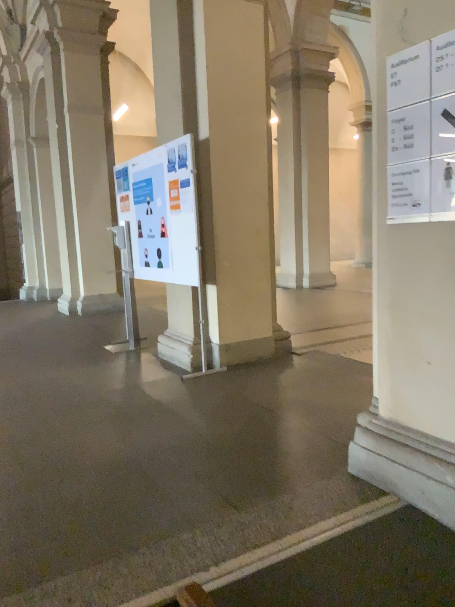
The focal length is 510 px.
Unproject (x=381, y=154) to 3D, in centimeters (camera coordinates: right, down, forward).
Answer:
(66, -61, 215)

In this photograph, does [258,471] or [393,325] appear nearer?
[393,325]

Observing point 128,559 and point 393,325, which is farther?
point 393,325

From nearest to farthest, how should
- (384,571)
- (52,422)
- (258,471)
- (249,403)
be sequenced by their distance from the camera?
(384,571)
(258,471)
(52,422)
(249,403)

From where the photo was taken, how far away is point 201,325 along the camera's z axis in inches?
166

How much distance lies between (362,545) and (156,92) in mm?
3922

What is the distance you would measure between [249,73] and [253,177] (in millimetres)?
855

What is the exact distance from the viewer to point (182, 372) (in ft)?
14.2

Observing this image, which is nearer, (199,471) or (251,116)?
(199,471)

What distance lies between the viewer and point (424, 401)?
2090mm

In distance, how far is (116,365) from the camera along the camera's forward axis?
4668 mm

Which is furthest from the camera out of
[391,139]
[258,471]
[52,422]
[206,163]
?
[206,163]

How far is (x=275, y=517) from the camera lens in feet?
6.67

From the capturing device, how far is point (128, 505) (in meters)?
2.18

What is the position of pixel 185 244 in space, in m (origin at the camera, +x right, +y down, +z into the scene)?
(-0.36, -0.45, 4.34)

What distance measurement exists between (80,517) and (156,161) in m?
3.35

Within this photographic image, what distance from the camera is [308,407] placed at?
3.31 metres

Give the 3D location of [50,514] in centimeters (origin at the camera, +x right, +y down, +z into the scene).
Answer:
(-74, 92, 213)

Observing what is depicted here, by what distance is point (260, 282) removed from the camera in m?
4.48

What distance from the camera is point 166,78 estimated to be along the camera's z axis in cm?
434

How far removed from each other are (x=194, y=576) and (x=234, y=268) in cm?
289

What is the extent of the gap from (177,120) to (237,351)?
2.05 metres

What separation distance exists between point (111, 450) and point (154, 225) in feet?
8.72
